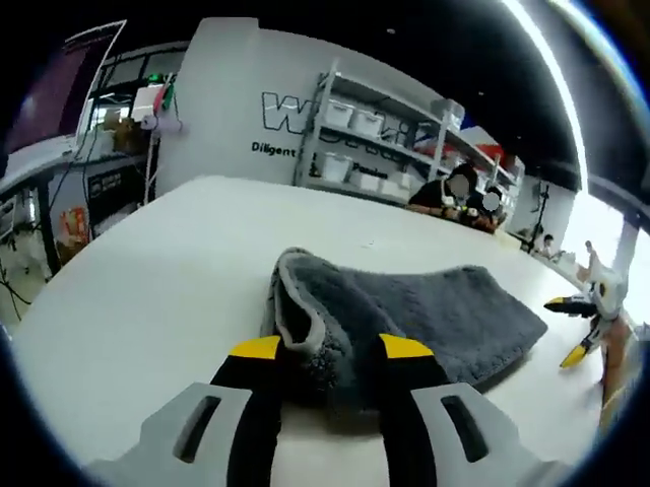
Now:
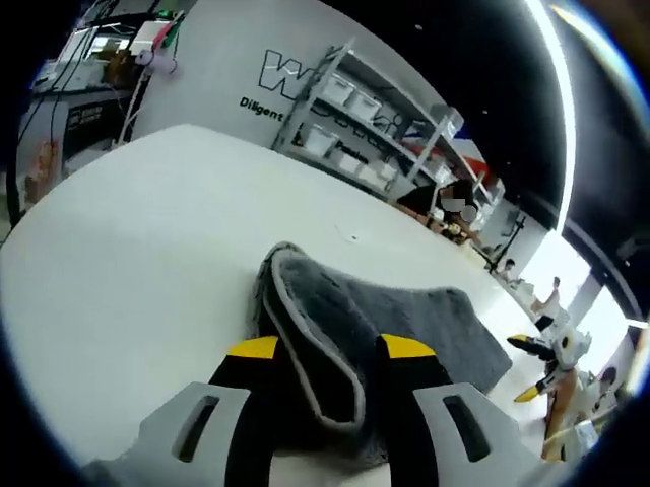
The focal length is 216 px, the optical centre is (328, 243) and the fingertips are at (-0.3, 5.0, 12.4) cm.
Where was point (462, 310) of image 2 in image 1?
[483, 284]
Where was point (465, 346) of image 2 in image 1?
[487, 316]
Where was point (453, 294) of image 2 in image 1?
[470, 271]
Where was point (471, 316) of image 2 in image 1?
[494, 287]
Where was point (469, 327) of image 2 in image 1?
[492, 298]
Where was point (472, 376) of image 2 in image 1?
[497, 342]
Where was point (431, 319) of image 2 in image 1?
[445, 296]
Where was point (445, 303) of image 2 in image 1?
[462, 280]
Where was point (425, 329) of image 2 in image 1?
[435, 304]
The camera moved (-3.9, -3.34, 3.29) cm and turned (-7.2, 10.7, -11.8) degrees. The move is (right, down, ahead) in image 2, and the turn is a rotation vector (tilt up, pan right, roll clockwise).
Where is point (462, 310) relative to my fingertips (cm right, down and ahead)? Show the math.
Same point in image 1: (483, 284)
Lens distortion: large, but it has little effect on this depth
Corrected for the turn = (483, 284) rotated by (7.2, -10.7, 11.8) degrees = (419, 277)
Parallax in x = 419 − 462 = -43 px
Pixels from centre = 419 − 328 = 91 px
Depth = (focal length × move right − pixels from centre × move ahead) / parallax = (216 × (-3.9) − 91 × 3.29) / (-43) = (-842.4 − 299.39) / (-43) = -1141.79 / (-43) = 26.6 cm
Right of the camera ≈ 20.1 cm
Down from the camera ≈ 10.0 cm
Offset = (right, down, depth) − fingertips = (20.1, 10.0, 26.6) − (-0.3, 5.0, 12.4) = (20.4, 5.0, 14.2) cm
Would closing now pinch that exact spot? no
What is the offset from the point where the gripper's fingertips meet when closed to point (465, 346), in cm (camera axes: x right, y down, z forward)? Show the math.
Same point in image 1: (487, 316)
Lens distortion: too large to triangulate
Depth ≈ 19.7 cm
Right of the camera ≈ 16.3 cm
Down from the camera ≈ 12.3 cm
Offset = (right, down, depth) − fingertips = (16.3, 12.3, 19.7) − (-0.3, 5.0, 12.4) = (16.6, 7.3, 7.3) cm
Would closing now pinch that exact spot? no
